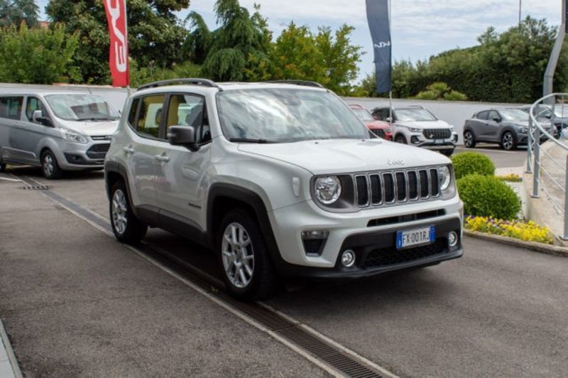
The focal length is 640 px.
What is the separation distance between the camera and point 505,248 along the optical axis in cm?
749

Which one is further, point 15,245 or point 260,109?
point 15,245

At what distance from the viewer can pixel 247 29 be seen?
33.9 meters

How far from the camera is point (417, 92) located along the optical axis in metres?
46.2

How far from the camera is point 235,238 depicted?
5.29 meters

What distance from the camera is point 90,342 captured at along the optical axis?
448 cm

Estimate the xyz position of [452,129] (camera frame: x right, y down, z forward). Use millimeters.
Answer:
(5467, -1922, 20812)

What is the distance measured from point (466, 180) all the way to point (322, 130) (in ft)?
12.4

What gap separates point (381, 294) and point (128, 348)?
2238 millimetres

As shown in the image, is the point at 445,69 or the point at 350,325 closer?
the point at 350,325

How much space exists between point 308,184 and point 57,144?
431 inches

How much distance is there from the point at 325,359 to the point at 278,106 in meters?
2.68

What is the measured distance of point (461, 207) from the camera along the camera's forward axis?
5.53m

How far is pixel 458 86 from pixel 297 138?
39.9 meters

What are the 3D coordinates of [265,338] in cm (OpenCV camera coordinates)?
(-13, 106, 455)

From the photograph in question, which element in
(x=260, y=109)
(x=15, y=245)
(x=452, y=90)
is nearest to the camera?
(x=260, y=109)

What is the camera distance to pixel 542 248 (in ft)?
23.6

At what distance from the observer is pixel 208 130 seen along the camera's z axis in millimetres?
5852

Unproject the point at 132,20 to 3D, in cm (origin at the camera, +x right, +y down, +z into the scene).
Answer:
(-922, -1021, 3903)

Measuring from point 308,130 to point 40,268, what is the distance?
3043mm

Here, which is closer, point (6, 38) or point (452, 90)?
point (6, 38)

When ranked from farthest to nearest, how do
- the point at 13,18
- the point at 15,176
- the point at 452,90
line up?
the point at 13,18 → the point at 452,90 → the point at 15,176

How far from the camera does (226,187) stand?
5.26 metres
